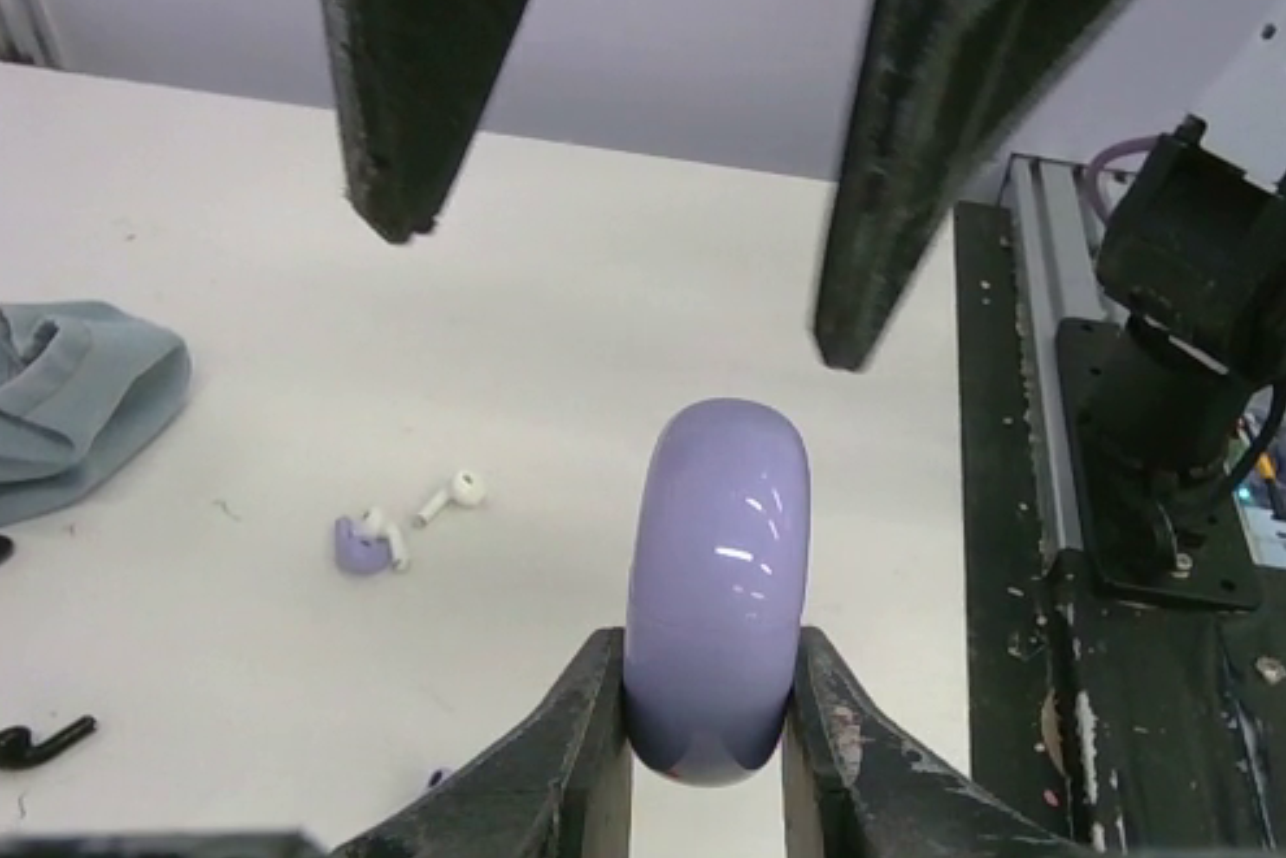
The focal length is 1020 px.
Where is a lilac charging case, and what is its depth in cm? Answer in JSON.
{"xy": [718, 583], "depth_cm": 11.2}
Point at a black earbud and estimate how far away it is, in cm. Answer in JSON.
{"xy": [9, 752], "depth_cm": 32.3}
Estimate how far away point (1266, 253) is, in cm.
36.3
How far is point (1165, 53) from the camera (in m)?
0.650
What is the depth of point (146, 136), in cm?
62.9
